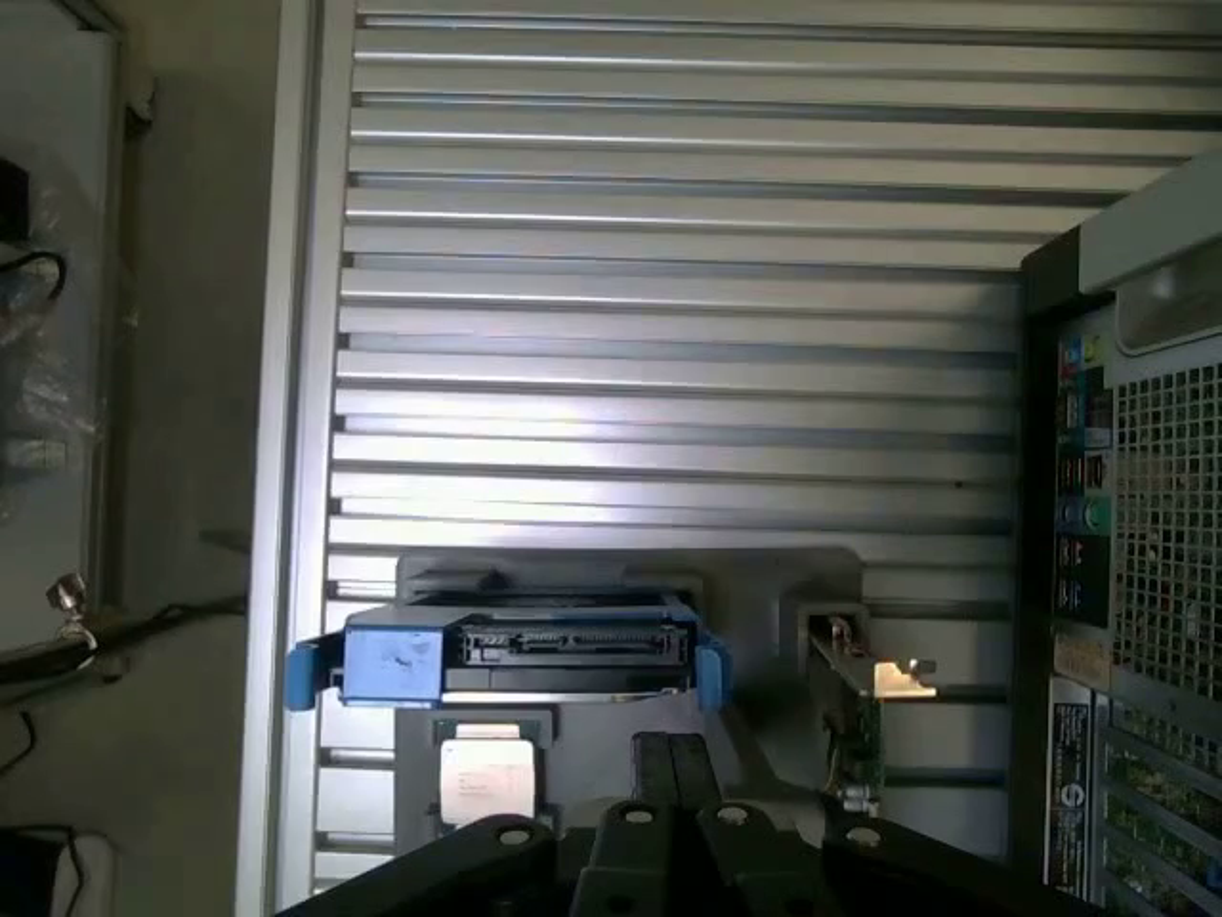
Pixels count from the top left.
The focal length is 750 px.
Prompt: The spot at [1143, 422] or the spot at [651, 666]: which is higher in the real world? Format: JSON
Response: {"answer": "spot at [651, 666]"}

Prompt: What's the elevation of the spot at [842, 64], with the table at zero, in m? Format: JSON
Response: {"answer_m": 0.000}

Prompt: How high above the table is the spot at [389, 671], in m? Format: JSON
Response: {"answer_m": 0.163}

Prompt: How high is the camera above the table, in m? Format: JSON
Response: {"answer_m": 0.363}

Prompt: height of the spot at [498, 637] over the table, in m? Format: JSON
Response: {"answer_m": 0.156}

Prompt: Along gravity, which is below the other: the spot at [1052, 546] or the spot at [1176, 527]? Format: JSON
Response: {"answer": "spot at [1052, 546]"}

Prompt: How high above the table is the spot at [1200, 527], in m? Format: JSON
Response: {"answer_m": 0.106}

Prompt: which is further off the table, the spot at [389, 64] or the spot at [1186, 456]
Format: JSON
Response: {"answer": "spot at [1186, 456]"}

